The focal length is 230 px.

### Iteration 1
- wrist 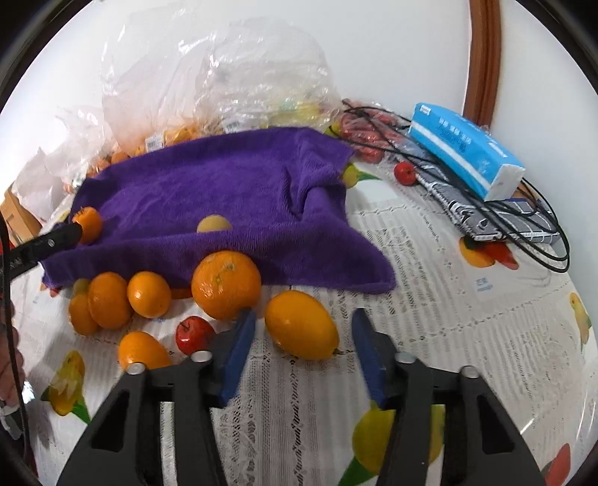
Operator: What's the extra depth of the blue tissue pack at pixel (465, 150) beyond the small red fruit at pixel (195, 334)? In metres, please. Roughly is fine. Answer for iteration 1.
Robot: 0.09 m

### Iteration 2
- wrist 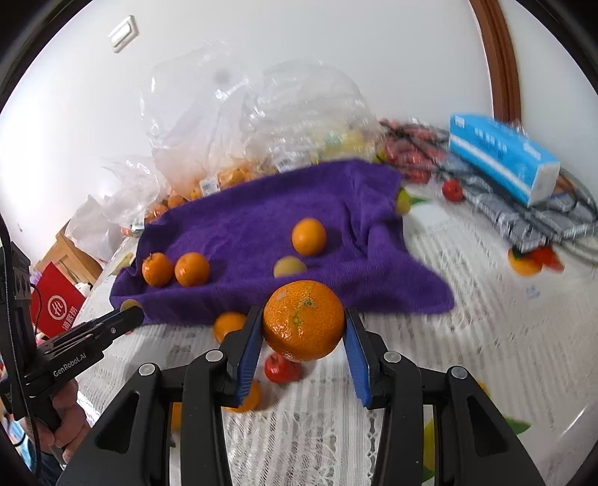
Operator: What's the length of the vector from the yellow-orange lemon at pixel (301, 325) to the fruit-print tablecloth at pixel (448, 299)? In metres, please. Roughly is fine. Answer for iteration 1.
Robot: 0.11 m
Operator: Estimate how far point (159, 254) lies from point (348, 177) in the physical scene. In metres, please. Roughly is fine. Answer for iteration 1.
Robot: 0.20 m
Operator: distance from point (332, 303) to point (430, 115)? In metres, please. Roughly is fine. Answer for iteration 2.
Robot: 0.49 m
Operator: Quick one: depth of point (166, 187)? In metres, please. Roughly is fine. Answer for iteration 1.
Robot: 0.25 m
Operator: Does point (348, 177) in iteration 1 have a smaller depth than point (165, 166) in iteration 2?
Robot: yes
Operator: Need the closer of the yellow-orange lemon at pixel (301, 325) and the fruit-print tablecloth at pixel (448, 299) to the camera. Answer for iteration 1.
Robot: the yellow-orange lemon
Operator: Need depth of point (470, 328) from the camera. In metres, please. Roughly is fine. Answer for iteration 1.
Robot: 0.12 m
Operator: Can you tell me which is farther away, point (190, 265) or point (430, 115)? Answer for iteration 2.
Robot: point (430, 115)
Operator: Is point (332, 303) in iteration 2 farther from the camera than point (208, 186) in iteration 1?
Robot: no
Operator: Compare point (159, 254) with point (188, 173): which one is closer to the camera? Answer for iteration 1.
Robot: point (159, 254)
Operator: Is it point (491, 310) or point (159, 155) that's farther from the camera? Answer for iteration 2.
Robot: point (159, 155)
